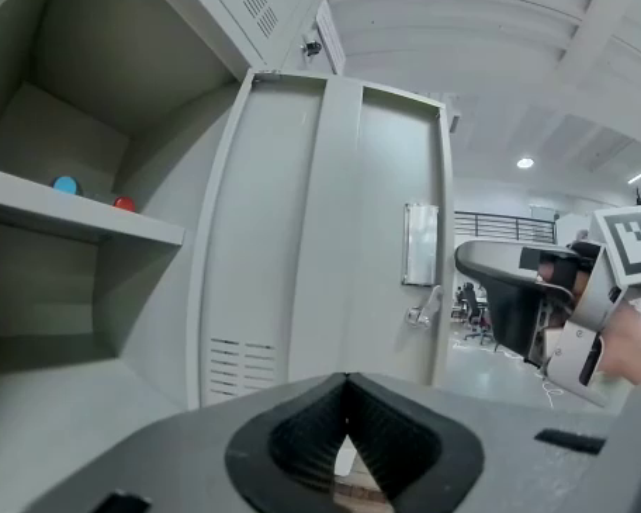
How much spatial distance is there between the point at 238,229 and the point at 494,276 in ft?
0.81

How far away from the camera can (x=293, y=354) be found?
0.18 metres

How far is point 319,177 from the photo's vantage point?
20.5 centimetres

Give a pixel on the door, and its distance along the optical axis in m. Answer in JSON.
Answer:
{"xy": [312, 236], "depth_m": 0.197}

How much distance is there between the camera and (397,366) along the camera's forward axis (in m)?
0.20

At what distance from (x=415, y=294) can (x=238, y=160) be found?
0.783 feet

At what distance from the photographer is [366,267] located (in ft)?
0.68

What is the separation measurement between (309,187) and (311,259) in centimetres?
7.0

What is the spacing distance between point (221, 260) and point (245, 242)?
3.1 cm

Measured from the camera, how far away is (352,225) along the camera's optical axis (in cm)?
20.6

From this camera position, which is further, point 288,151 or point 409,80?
point 409,80

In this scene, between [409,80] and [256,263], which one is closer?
[256,263]

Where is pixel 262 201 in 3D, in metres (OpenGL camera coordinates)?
(-0.059, 0.056, -0.212)

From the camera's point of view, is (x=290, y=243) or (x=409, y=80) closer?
(x=290, y=243)

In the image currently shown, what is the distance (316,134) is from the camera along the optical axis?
211mm

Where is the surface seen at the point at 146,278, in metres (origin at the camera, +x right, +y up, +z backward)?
(-0.232, -0.026, -0.244)

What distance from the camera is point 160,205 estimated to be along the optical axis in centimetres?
26.1

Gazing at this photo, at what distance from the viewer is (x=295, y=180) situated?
0.21 metres
